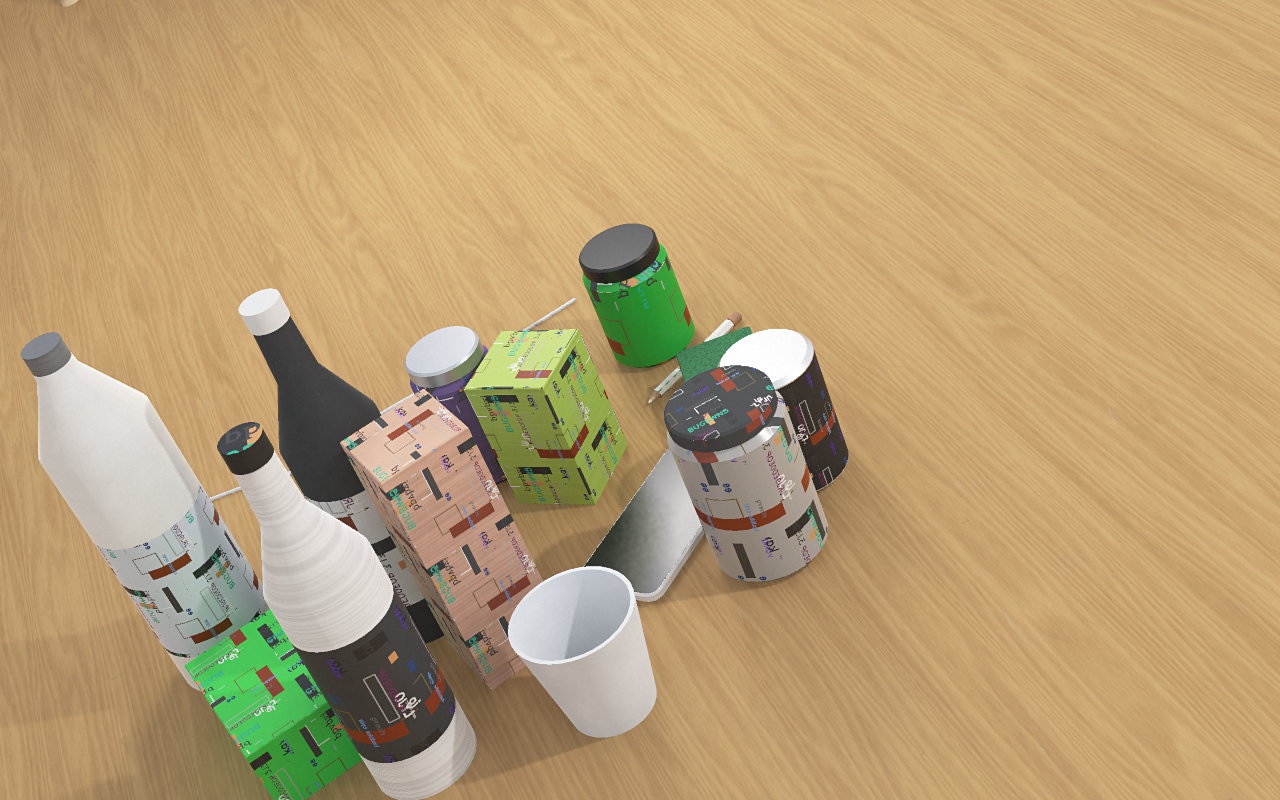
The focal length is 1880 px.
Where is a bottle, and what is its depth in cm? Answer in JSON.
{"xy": [140, 504], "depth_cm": 134.9}
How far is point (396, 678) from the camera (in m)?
1.24
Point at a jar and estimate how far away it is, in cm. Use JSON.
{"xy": [745, 473], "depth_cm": 128.6}
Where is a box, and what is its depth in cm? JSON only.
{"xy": [274, 710], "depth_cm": 132.0}
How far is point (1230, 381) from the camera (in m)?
1.36
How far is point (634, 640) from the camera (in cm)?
124.8
